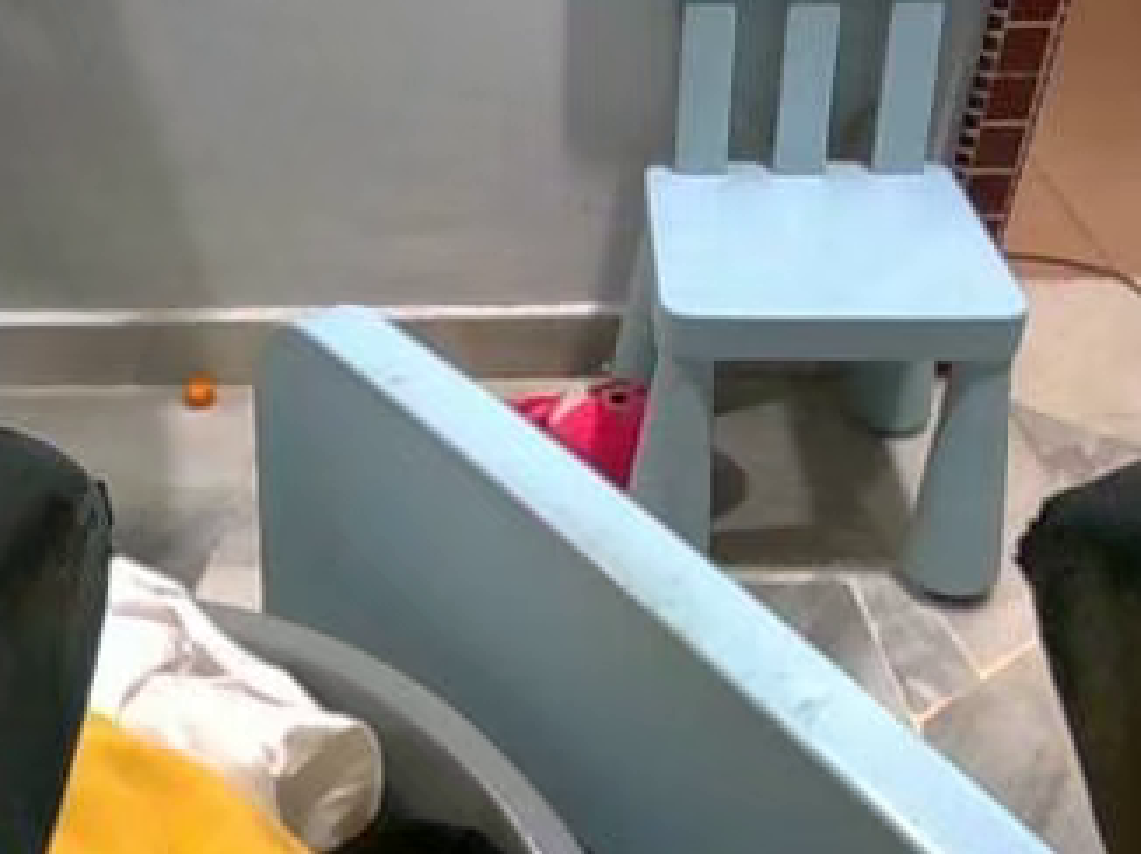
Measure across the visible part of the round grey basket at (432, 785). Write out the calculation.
True size ≈ 3.4 cm
Endpoints: (401, 818), (482, 736)
Size in the image = √((482 − 401)² + (818 − 736)²) = 115 px
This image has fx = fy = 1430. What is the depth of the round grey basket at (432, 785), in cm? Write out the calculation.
Depth = focal length × true size / size in the image = 1430 × 3.4 / 115 = 42.3 cm
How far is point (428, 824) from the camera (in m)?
0.408
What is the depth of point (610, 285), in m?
1.497
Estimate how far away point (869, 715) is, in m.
0.349
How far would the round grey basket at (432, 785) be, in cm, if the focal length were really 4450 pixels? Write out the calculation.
Depth = focal length × true size / size in the image = 4450 × 3.4 / 115 = 131.6 cm
